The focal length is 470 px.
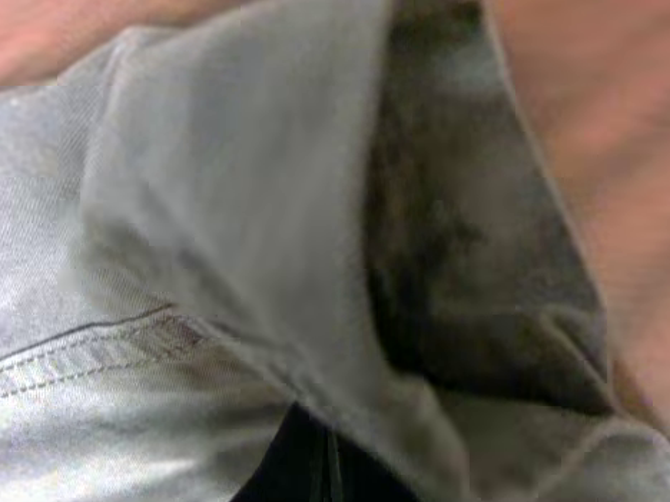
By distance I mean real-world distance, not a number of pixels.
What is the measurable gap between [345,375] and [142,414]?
0.188 ft

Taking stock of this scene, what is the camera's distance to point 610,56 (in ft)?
0.295

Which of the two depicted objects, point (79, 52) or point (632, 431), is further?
point (79, 52)

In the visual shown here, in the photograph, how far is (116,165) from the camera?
0.378ft

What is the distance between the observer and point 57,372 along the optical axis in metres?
0.122

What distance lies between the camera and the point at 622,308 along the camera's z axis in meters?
0.091

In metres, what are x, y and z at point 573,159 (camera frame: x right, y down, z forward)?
(0.047, -0.018, 0.092)

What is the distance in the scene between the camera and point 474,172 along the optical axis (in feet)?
0.329

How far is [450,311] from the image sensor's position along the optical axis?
9.9 cm

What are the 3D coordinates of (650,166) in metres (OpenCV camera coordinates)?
(0.060, -0.016, 0.089)

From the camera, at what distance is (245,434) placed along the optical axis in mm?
112

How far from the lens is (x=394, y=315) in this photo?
10.1 centimetres

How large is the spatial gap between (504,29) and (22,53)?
0.115 metres

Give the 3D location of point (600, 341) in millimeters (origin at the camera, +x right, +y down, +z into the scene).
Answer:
(53, 18, 92)

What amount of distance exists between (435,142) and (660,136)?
42mm

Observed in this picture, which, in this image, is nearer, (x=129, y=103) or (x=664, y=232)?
(x=664, y=232)

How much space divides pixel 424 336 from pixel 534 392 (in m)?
0.025

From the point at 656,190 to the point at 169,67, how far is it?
0.108 metres

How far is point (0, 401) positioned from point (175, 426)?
0.175ft

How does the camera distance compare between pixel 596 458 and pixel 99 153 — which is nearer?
pixel 596 458

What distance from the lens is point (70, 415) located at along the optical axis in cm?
12.2
